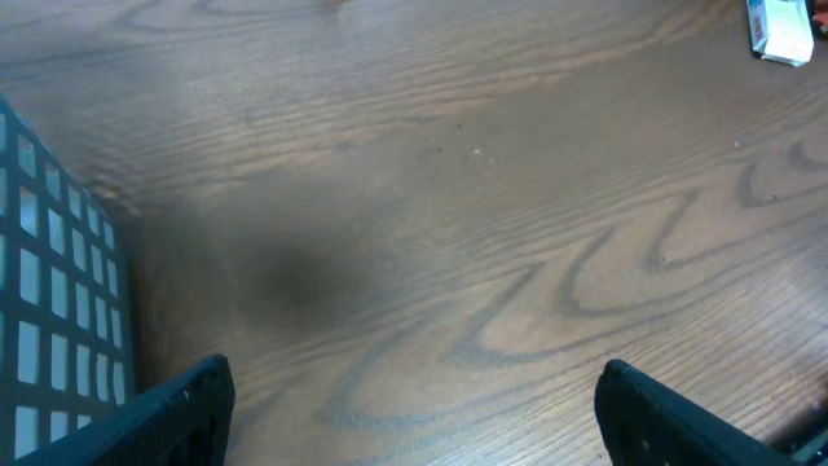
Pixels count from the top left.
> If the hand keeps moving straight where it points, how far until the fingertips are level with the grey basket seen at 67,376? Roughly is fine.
8 cm
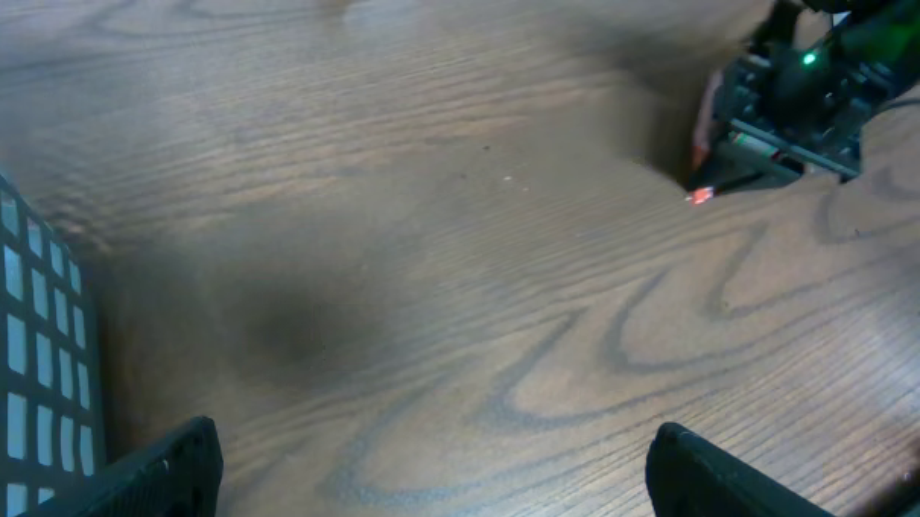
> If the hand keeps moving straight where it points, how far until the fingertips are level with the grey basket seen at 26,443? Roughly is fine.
8 cm
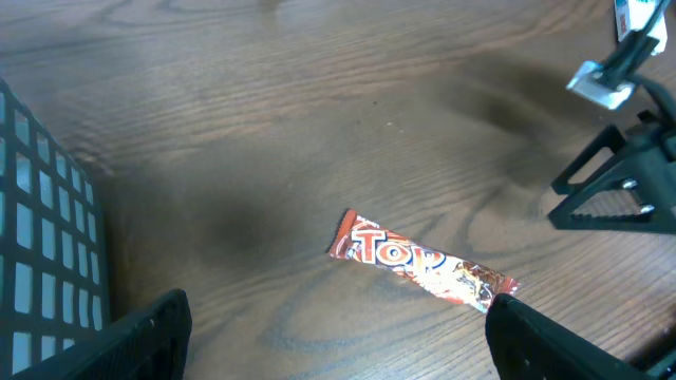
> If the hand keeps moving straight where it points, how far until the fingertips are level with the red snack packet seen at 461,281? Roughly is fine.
20 cm
